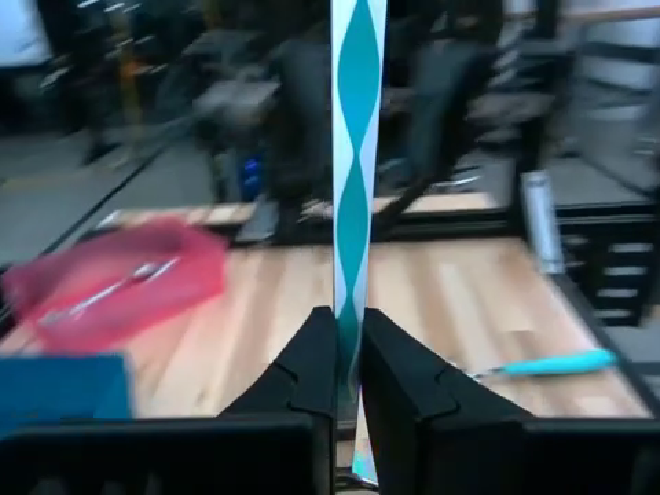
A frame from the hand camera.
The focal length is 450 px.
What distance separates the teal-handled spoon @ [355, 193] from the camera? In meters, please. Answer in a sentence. The camera is separated from the teal-handled spoon @ [355, 193] by 0.08 m.
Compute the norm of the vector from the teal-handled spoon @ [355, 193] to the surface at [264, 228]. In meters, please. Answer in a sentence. Measured in 3D, the distance from the teal-handled spoon @ [355, 193] to the surface at [264, 228] is 0.68 m.
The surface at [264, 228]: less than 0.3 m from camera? no
